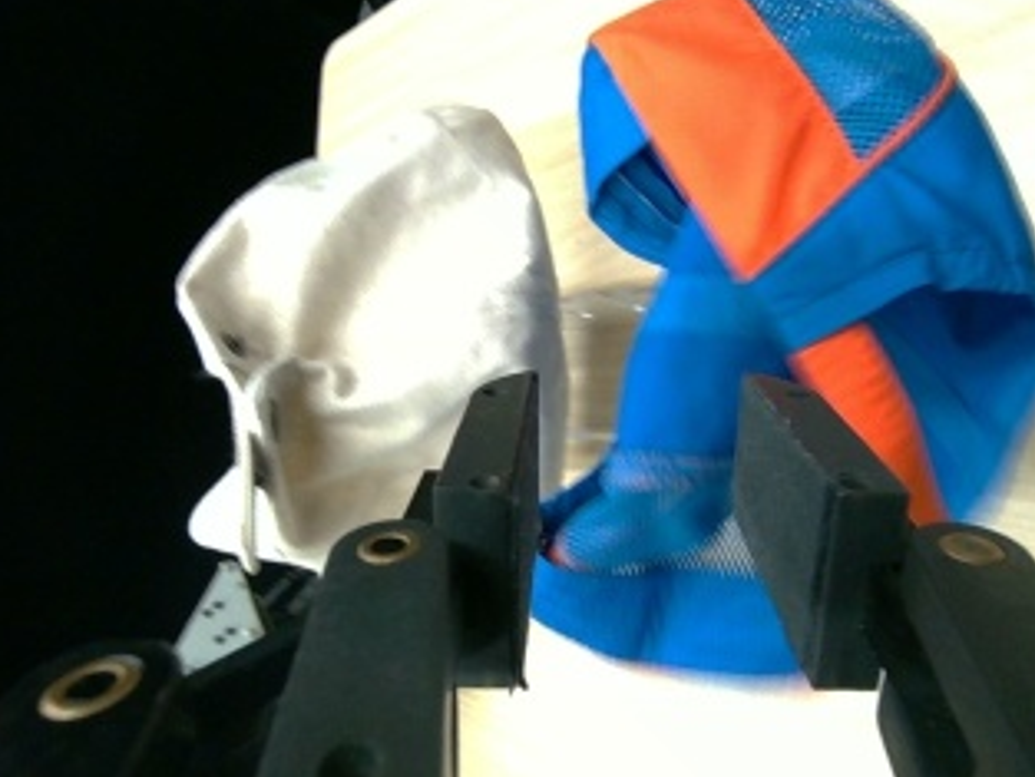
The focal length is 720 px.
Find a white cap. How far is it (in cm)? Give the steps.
Location: (358, 322)
Opposite edges: (202, 354), (558, 319)
Apparent span = √((558 − 202)² + (354 − 319)²) = 358 px
Actual span ≈ 10.7 cm
Depth = focal length × actual span ÷ apparent span = 720 × 10.7 ÷ 358 = 21.5 cm
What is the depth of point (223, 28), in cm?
118.8
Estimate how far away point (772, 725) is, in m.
0.331
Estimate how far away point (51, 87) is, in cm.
101.0
